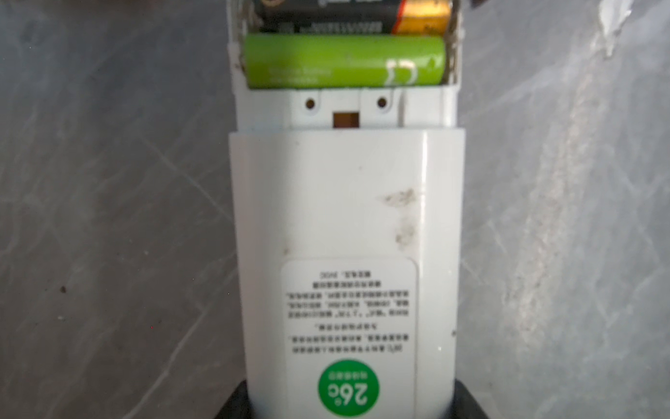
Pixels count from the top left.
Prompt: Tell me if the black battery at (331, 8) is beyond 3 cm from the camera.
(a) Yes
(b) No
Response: (a)

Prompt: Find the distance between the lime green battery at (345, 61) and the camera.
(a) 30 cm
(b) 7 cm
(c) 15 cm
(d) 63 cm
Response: (b)

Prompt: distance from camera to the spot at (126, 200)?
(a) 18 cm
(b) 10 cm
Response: (b)

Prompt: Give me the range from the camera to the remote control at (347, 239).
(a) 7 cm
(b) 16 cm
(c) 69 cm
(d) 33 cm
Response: (a)

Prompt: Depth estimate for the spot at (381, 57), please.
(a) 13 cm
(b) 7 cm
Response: (b)

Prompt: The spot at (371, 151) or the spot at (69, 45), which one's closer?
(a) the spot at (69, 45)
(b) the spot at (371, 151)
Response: (b)

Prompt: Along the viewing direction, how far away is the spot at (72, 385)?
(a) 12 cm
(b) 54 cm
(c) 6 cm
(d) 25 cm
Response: (a)

